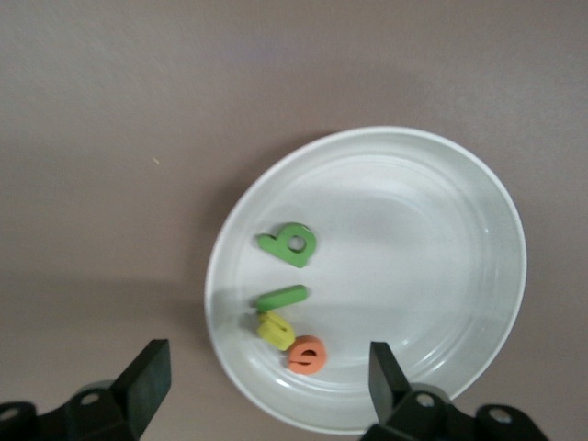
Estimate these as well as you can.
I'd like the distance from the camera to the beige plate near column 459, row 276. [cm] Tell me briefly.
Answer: It's about 23.7 cm away.
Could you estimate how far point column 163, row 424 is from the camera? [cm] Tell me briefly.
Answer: The camera is 24.2 cm from point column 163, row 424.
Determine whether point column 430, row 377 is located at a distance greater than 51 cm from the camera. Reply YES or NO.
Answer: NO
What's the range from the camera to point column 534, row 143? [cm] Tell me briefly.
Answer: It's about 23.0 cm away.
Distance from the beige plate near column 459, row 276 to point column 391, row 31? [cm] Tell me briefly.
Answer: Estimated: 15.9 cm.
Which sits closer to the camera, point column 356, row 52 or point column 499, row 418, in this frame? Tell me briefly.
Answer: Point column 499, row 418 is nearer the lens.
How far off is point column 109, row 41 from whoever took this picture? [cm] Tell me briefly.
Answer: 18.4 cm, roughly.
